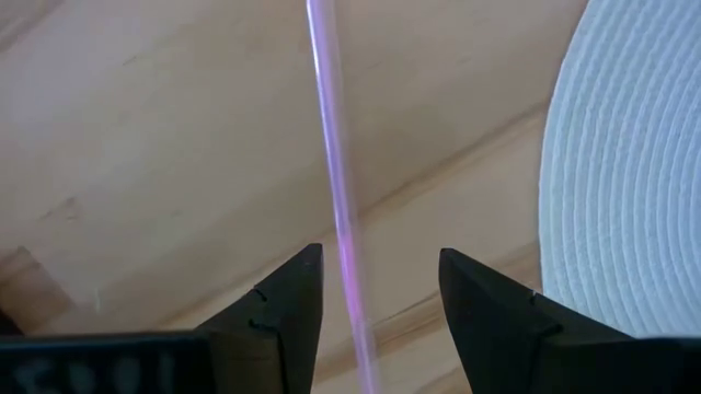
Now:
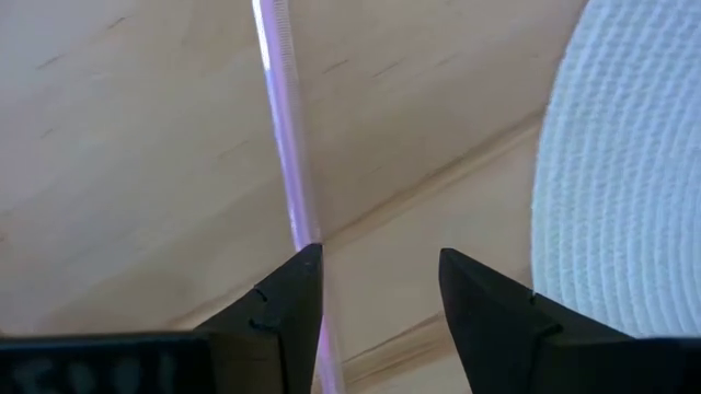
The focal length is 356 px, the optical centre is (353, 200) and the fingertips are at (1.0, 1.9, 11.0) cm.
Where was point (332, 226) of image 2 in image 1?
[366, 201]
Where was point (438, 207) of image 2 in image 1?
[456, 188]
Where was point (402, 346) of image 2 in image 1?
[429, 309]
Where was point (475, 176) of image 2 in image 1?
[489, 159]
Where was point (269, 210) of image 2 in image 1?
[313, 187]
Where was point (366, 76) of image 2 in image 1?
[398, 73]
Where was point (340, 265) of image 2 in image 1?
[372, 238]
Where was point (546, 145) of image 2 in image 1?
[549, 130]
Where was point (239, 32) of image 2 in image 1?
[293, 36]
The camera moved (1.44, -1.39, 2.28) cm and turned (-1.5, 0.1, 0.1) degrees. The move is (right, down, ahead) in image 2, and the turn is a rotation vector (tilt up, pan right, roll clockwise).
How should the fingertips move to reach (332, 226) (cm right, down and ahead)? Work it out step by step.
Same point in image 1: (366, 201)
Lens distortion: small
Without the rotation = (366, 201) rotated by (1.5, -0.1, -0.1) degrees = (365, 192)
Parallax in y = 192 - 226 = -34 px
Pixels from centre = 192 - 200 = -8 px
Depth = (focal length × move down - pixels from centre × move ahead) / parallax = (356 × (-1.39) - (-8) × 2.28) / (-34) = (-494.84 - (-18.24)) / (-34) = -476.6 / (-34) = 14.0 cm
Right of the camera = (x - centre x) × depth / focal length = (332 - 353) × 14.0 / 356 = -0.8 cm
Down from the camera = (y - centre y) × depth / focal length = (226 - 200) × 14.0 / 356 = 1.0 cm
Offset = (right, down, depth) - fingertips = (-0.8, 1.0, 14.0) - (1.0, 1.9, 11.0) = (-1.8, -0.9, 3.0) cm
Would the fingertips close on that exact spot? no
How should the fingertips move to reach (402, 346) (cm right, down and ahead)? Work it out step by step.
Same point in image 1: (429, 309)
Lens distortion: small
Without the rotation = (429, 309) rotated by (1.5, -0.1, -0.1) degrees = (428, 299)
Parallax in y = 299 - 346 = -47 px
Pixels from centre = 299 - 200 = 99 px
Depth = (focal length × move down - pixels from centre × move ahead) / parallax = (356 × (-1.39) - 99 × 2.28) / (-47) = (-494.84 - 225.72) / (-47) = -720.56 / (-47) = 15.3 cm
Right of the camera = (x - centre x) × depth / focal length = (402 - 353) × 15.3 / 356 = 2.1 cm
Down from the camera = (y - centre y) × depth / focal length = (346 - 200) × 15.3 / 356 = 6.3 cm
Offset = (right, down, depth) - fingertips = (2.1, 6.3, 15.3) - (1.0, 1.9, 11.0) = (1.1, 4.4, 4.3) cm
Would the fingertips close on that exact spot? no
